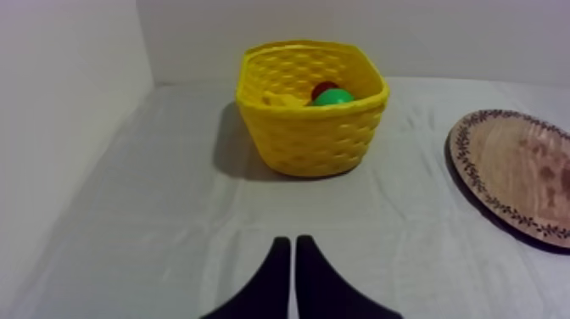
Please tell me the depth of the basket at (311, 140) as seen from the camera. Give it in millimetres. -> 361
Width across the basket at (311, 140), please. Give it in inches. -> 6.5
